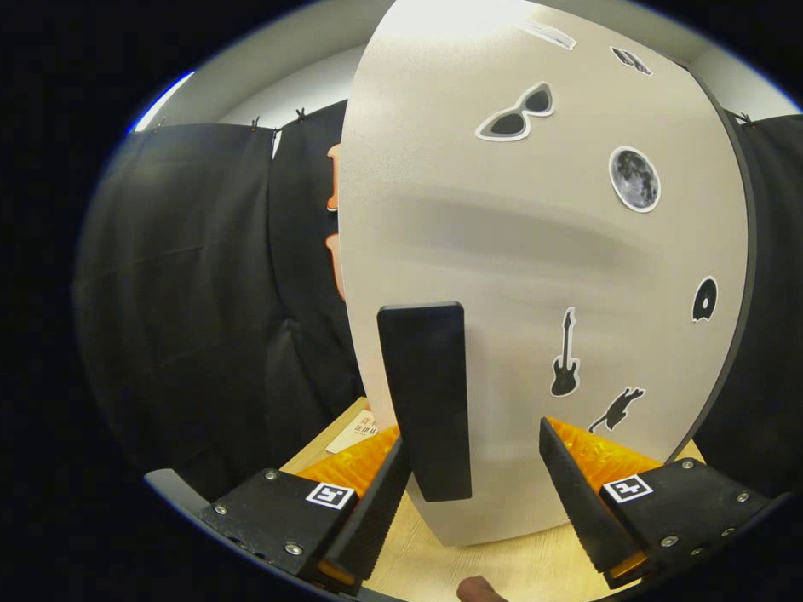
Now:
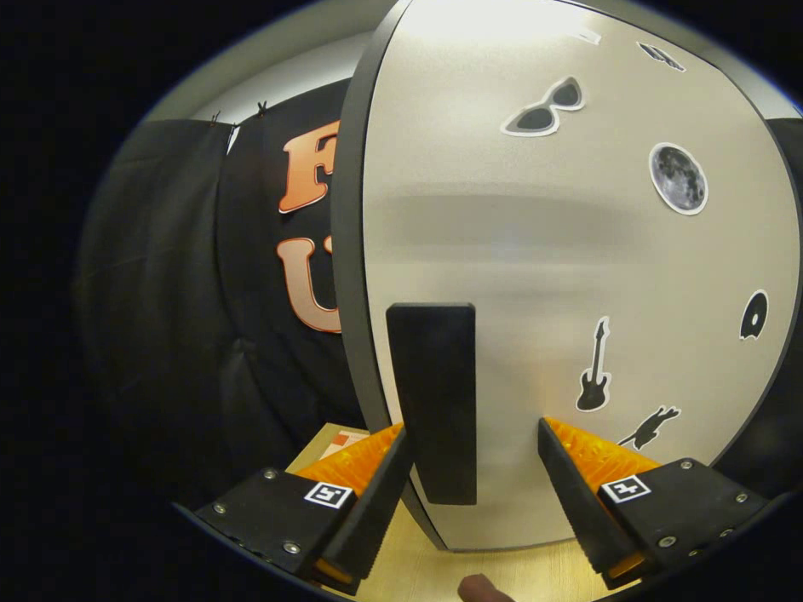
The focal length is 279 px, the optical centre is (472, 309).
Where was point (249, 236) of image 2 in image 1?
[299, 229]
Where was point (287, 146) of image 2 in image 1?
[331, 152]
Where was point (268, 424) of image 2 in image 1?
[305, 400]
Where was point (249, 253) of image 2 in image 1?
[299, 244]
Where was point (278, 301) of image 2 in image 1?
[324, 286]
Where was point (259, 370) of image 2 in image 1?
[302, 350]
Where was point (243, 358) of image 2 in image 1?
[287, 337]
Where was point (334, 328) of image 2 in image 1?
hidden
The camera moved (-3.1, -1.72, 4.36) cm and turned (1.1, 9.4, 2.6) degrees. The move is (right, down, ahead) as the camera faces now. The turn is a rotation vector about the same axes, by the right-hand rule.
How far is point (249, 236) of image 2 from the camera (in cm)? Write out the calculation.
In image 1: (299, 229)
Lens distortion: too large to triangulate
Estimated depth ≈ 57.4 cm
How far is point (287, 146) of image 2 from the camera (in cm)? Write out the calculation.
In image 1: (331, 152)
Lens distortion: too large to triangulate
Estimated depth ≈ 50.9 cm
